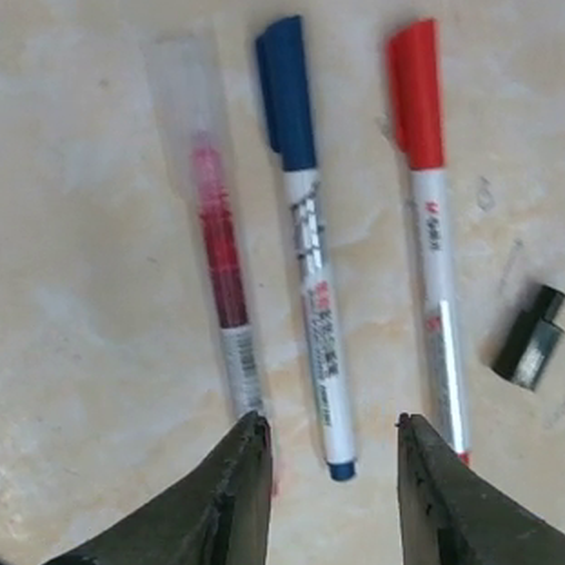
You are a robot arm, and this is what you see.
Q1. When passing the dark blue plastic cap at pixel (280, 51) over to the red cap at pixel (415, 82), does the object travel leftward in the photo?
A1. No.

Q2. After a horizontal flip of the picture, would the dark blue plastic cap at pixel (280, 51) sit further to the left or right than the red cap at pixel (415, 82)?
A2. Right.

